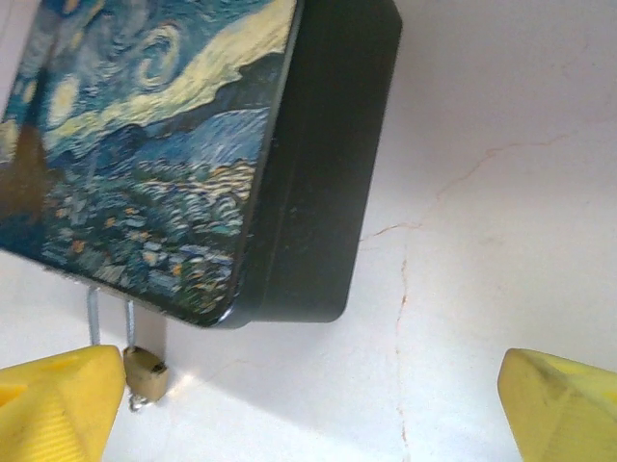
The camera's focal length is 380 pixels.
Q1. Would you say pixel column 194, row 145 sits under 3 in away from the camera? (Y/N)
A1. N

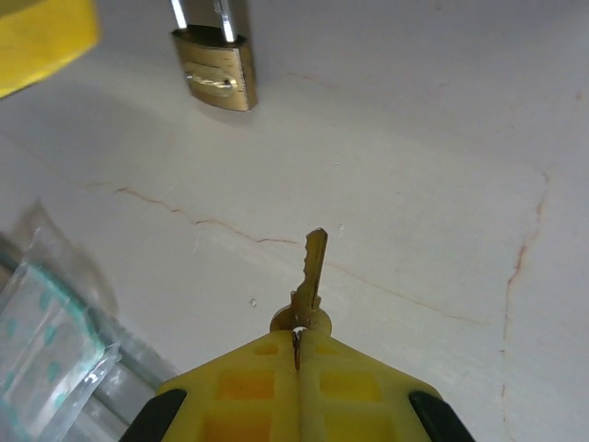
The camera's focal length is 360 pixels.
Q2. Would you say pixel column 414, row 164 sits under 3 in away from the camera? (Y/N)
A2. N

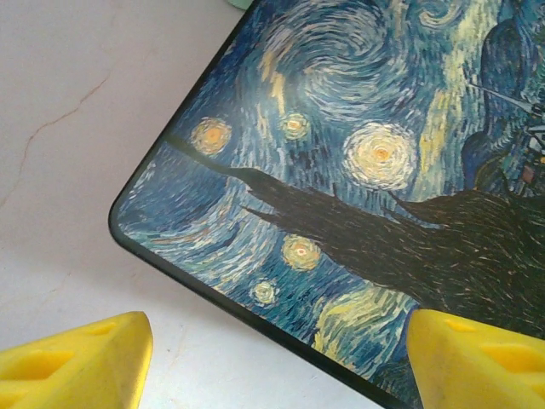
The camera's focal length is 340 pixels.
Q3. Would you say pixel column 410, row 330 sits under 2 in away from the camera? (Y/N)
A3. N

